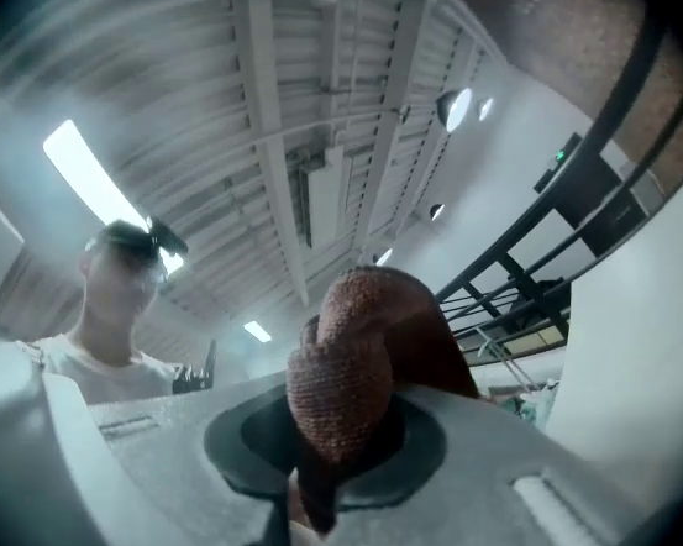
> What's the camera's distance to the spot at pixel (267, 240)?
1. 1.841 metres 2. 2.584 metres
2
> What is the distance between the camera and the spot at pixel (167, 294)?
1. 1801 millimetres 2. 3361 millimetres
1
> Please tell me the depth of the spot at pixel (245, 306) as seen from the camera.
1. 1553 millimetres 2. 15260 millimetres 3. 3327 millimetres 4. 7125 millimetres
3
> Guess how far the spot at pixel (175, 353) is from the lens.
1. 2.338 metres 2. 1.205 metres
1
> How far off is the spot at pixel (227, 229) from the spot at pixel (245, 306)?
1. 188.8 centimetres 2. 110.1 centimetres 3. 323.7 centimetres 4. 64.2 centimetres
1
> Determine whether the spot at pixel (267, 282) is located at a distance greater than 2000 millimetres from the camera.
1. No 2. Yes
2
